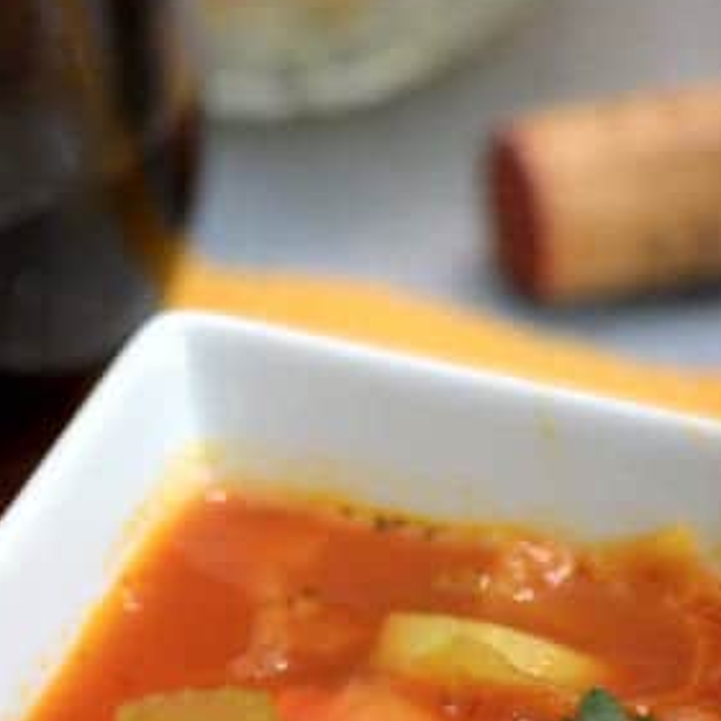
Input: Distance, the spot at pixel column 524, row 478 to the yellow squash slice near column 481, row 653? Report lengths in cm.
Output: ~3.6 centimeters
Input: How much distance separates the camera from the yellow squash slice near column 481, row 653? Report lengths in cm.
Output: I'd say 54.4 centimeters.
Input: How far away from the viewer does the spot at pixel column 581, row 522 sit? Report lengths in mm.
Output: Maybe 574 millimeters.
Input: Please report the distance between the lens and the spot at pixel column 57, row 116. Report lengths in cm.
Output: The spot at pixel column 57, row 116 sits about 65.3 centimeters away.
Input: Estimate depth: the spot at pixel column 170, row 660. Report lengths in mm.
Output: The depth is 559 millimeters.
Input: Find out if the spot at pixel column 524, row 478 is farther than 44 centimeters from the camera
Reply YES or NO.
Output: YES
